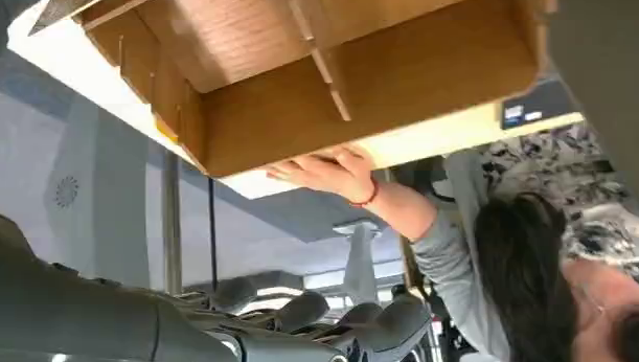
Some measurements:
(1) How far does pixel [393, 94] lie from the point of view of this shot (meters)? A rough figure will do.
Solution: 0.26 m
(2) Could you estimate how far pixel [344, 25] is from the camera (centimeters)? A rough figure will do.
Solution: 27 cm
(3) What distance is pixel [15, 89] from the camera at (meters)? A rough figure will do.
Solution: 1.47 m
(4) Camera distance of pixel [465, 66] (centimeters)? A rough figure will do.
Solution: 25 cm
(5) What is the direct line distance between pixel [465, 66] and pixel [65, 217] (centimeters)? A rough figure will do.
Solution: 115 cm
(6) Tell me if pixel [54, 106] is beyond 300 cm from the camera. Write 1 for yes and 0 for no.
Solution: 0
